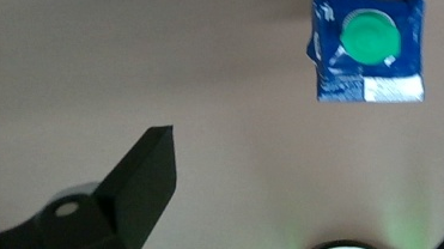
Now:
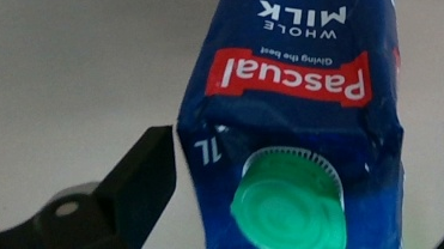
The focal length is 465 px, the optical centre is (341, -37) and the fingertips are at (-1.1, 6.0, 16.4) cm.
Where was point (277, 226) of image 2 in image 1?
[364, 46]
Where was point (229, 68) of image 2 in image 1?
out of view
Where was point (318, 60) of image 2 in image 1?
out of view
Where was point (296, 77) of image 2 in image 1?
out of view
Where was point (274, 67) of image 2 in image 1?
out of view
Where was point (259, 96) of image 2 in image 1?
out of view
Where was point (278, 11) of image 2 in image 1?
out of view
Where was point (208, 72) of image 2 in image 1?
out of view
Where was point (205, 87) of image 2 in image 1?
out of view
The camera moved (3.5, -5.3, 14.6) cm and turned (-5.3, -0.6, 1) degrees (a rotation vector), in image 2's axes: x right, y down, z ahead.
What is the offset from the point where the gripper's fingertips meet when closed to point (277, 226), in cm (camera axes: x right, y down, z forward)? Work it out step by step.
Same point in image 1: (364, 46)
Lens distortion: small
With the camera's turn undone = (364, 46) rotated by (5.3, 0.6, -1) degrees = (370, 2)
Disparity in y = 2 − 226 = -224 px
Pixels from centre = 2 − (-37) = 39 px
Depth = (focal length × move down − pixels from centre × move ahead) ÷ disparity = (465 × (-5.3) − 39 × 14.6) ÷ (-224) = (-2464.5 − 569.4) ÷ (-224) = -3033.9 ÷ (-224) = 13.5 cm
Right of the camera = (x − centre x) × depth ÷ focal length = (277 − 341) × 13.5 ÷ 465 = -1.9 cm
Down from the camera = (y − centre y) × depth ÷ focal length = (226 − (-37)) × 13.5 ÷ 465 = 7.6 cm
From the fingertips = (right, down, depth) − fingertips = (-1.9, 7.6, 13.5) − (-1.1, 6.0, 16.4) = (-0.8, 1.6, -2.9) cm
Between the fingers? maybe
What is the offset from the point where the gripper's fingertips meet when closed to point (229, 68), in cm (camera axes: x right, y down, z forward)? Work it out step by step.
Same point in image 1: out of view, so can't triangulate
Estimated depth ≈ 15.5 cm
Right of the camera = (x − centre x) × depth ÷ focal length = (229 − 341) × 15.5 ÷ 465 = -3.7 cm
Down from the camera = (y − centre y) × depth ÷ focal length = (68 − (-37)) × 15.5 ÷ 465 = 3.5 cm
From the fingertips = (right, down, depth) − fingertips = (-3.7, 3.5, 15.5) − (-1.1, 6.0, 16.4) = (-2.6, -2.5, -0.9) cm
Between the fingers? no
